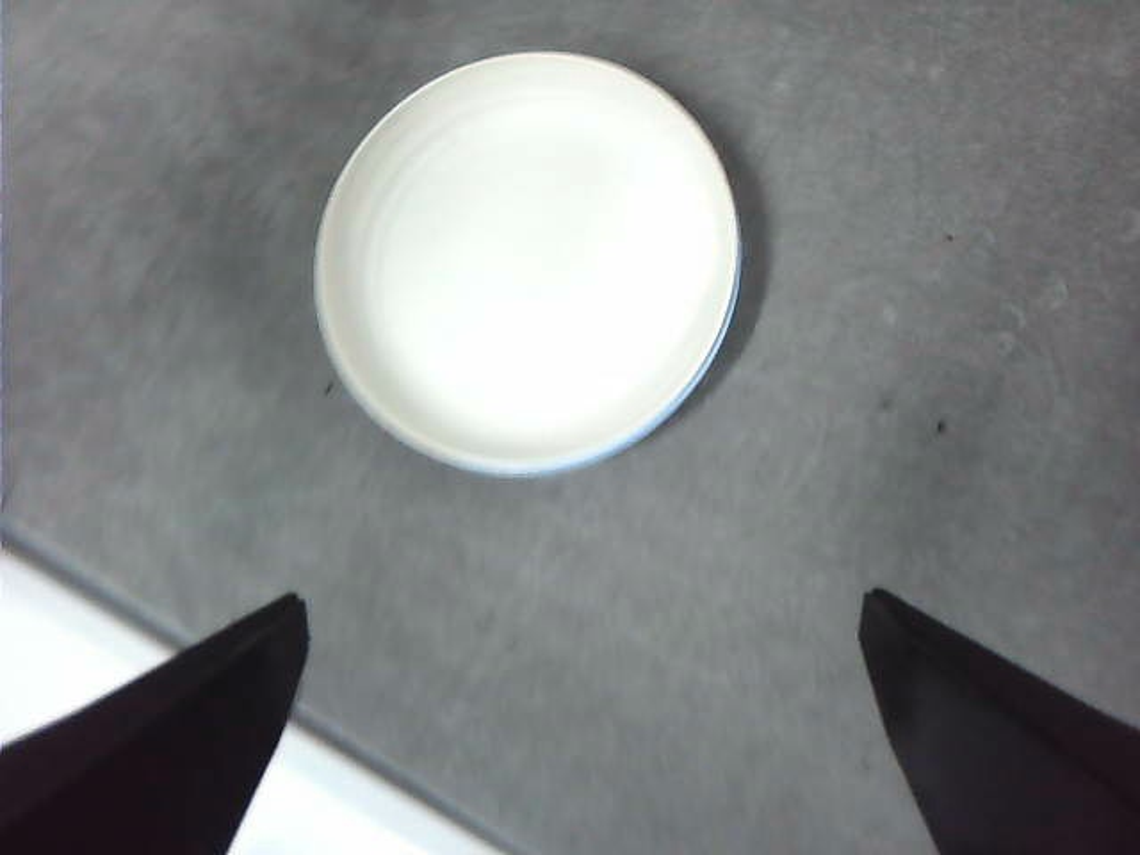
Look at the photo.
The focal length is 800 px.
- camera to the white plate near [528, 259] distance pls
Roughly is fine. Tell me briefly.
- The depth of the white plate near [528, 259] is 40 cm.
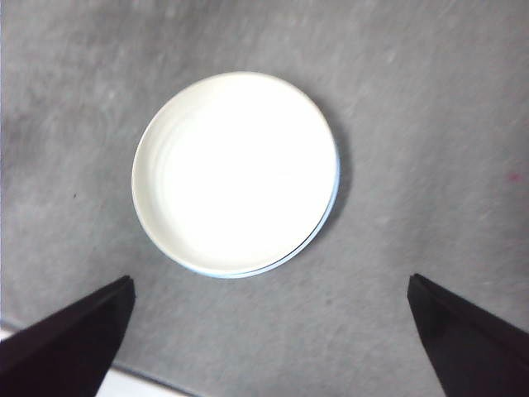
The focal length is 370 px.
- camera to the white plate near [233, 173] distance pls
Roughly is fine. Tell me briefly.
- The depth of the white plate near [233, 173] is 39 cm.
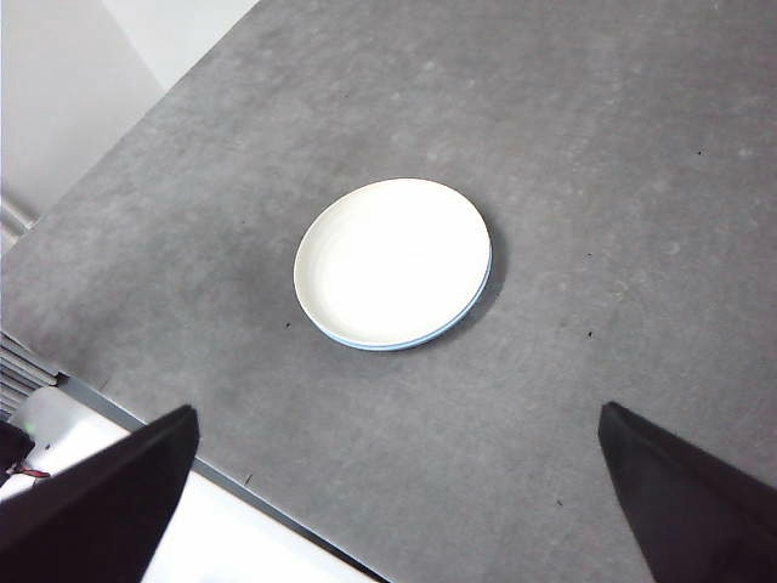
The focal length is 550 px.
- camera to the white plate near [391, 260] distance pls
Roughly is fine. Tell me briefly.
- The depth of the white plate near [391, 260] is 57 cm.
